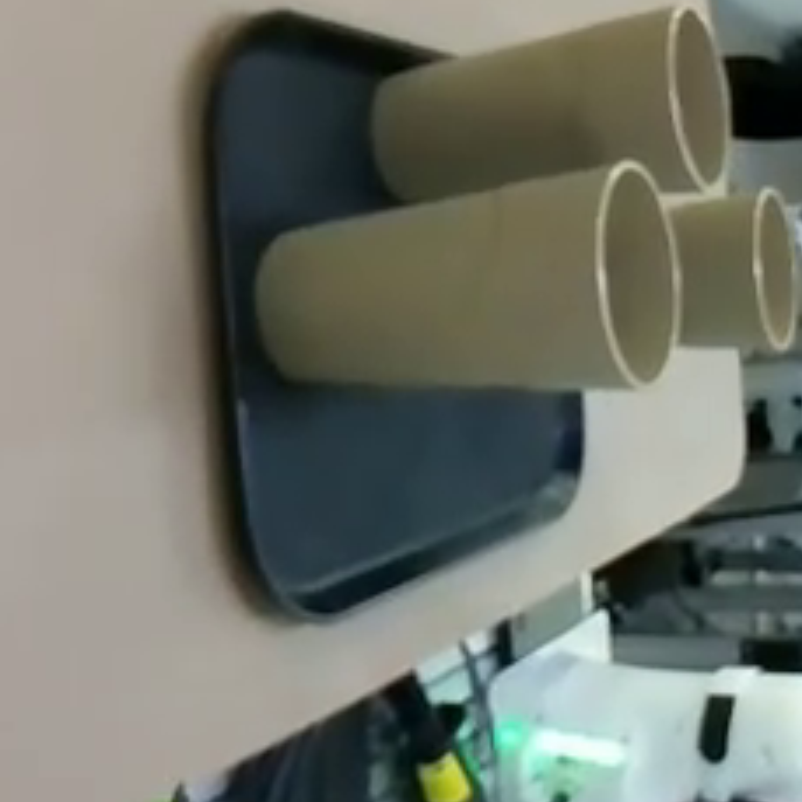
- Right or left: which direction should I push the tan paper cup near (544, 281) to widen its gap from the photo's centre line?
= right
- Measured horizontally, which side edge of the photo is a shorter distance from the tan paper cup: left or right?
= right
